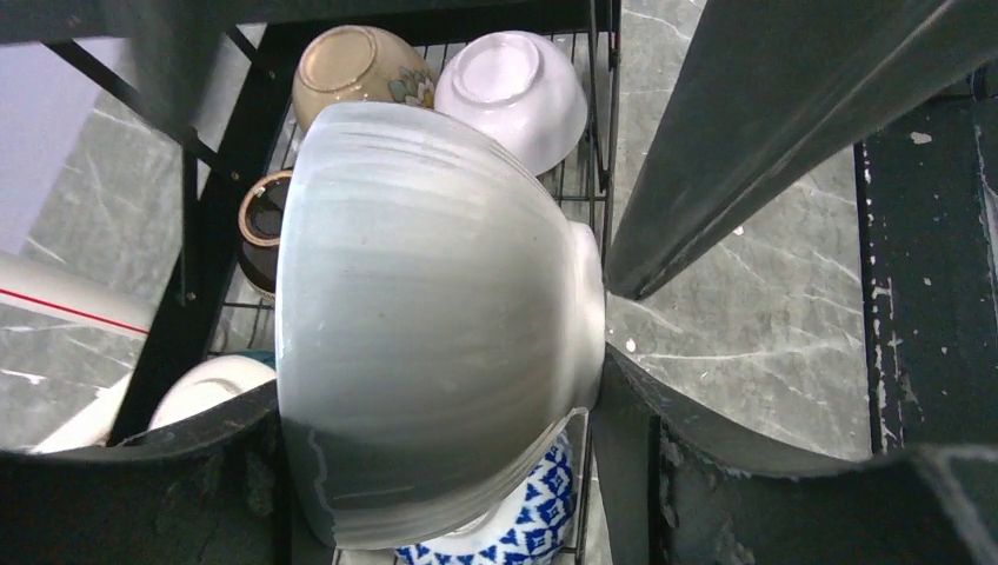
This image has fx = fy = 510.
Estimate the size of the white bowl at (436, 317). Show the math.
True span ≈ 9.2 cm
Edges: (440, 114), (440, 534)
Apparent span = 534 − 114 = 420 px
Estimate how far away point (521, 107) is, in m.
0.323
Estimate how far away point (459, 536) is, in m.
0.239
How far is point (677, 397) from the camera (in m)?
0.099
